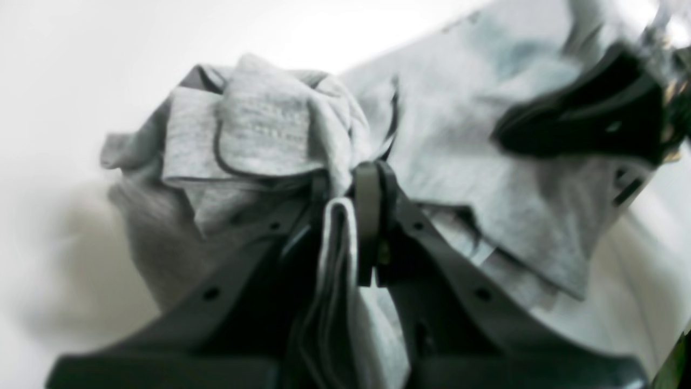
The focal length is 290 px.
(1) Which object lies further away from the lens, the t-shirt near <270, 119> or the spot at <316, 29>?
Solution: The spot at <316, 29>, I'd say.
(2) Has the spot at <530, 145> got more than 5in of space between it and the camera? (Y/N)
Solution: Y
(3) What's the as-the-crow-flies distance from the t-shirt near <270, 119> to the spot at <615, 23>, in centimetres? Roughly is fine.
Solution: I get 31cm.
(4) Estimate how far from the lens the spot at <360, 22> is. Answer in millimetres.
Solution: It's 234mm away.
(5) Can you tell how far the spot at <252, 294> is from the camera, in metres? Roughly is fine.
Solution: It's 0.06m away.
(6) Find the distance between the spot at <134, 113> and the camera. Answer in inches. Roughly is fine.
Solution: 8in from the camera.
